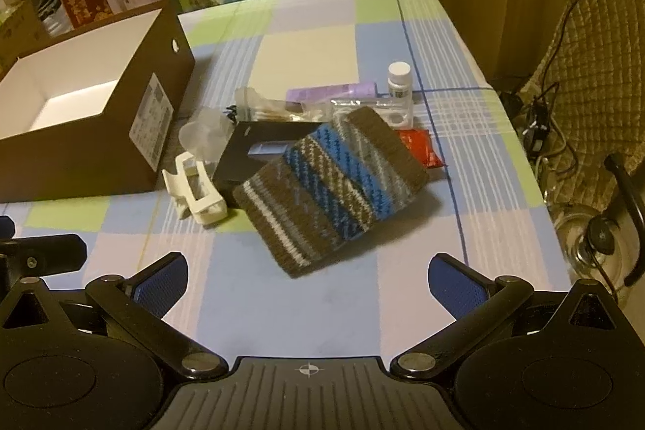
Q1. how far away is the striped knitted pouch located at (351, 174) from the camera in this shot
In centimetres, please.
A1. 28.1 centimetres, roughly.

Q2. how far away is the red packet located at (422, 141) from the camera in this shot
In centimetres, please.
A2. 33.4 centimetres, roughly.

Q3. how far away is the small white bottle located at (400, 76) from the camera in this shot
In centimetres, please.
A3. 37.8 centimetres, roughly.

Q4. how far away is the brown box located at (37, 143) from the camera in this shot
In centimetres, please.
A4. 31.4 centimetres, roughly.

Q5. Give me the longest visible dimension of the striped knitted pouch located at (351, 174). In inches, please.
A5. I'd put the striped knitted pouch located at (351, 174) at 5.4 inches.

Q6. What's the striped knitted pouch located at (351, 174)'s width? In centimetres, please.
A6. I'd say 8.7 centimetres.

